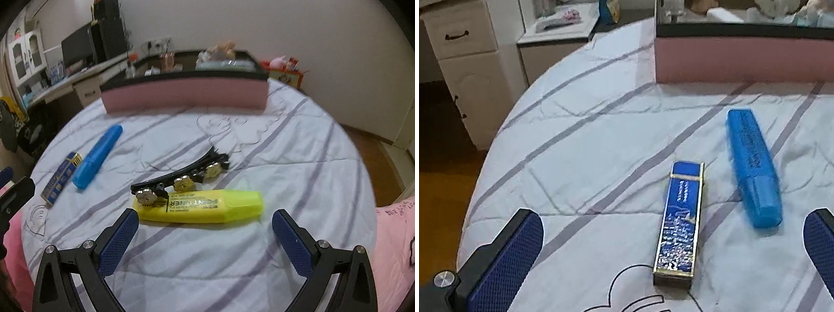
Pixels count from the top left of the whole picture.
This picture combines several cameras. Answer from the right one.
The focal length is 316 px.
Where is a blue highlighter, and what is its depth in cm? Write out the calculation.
Position in the image: (753, 160)
Endpoints: (734, 173), (774, 164)
Size in pixels = sqrt((774 - 734)^2 + (173 - 164)^2) = 41 px
Physical size: about 2.6 cm
Distance from the camera = focal length * physical size / size in pixels = 316 * 2.6 / 41 = 20.0 cm
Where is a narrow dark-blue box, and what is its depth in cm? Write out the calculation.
Position in the image: (679, 224)
Endpoints: (662, 220), (699, 227)
Size in pixels = sqrt((699 - 662)^2 + (227 - 220)^2) = 38 px
Physical size: about 1.9 cm
Distance from the camera = focal length * physical size / size in pixels = 316 * 1.9 / 38 = 15.8 cm
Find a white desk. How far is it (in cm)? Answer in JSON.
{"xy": [421, 2], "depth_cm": 77.8}
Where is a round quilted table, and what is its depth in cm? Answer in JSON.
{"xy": [780, 295], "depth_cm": 13.0}
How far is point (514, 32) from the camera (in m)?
1.050
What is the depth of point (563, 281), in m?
0.137
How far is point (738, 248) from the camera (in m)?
0.155
